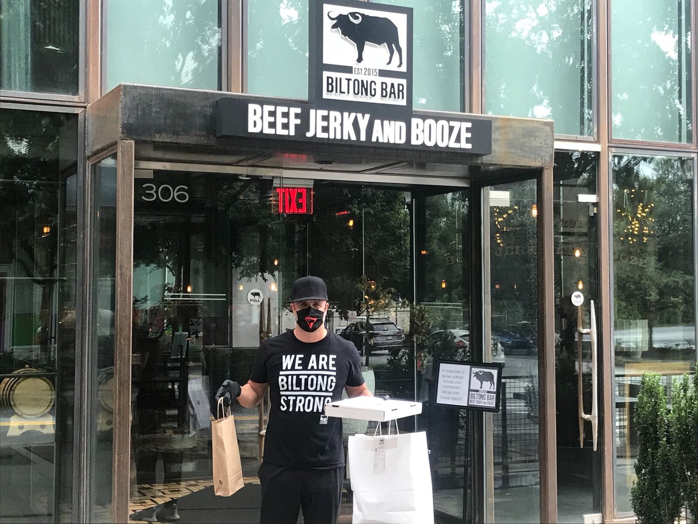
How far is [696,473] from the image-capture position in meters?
5.35

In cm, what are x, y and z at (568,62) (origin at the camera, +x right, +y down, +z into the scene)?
(190, -173, 735)

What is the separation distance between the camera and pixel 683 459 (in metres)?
5.43

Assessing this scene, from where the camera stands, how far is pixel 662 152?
760 centimetres

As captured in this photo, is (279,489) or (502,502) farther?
(502,502)

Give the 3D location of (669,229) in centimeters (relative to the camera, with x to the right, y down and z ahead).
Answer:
(289, -29, 762)

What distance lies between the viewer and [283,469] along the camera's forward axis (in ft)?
15.0

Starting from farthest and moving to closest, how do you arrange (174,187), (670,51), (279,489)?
(670,51)
(174,187)
(279,489)

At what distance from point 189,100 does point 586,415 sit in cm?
424

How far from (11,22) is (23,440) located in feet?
9.15

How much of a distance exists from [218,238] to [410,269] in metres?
1.74

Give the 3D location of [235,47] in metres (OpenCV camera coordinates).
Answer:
(-0.83, -1.56, 6.18)

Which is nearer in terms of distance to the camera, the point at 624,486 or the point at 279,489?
the point at 279,489

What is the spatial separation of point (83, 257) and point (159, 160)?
98 centimetres

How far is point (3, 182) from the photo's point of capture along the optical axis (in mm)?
5652

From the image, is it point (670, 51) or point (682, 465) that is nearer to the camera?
point (682, 465)

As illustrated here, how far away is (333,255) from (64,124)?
2.41 meters

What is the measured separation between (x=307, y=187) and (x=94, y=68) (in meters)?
1.95

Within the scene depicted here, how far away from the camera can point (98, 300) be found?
5.33m

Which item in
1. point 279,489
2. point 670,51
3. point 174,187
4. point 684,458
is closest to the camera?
point 279,489

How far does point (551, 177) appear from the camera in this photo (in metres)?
6.17

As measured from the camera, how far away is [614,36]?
296 inches

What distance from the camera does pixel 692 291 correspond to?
7645mm
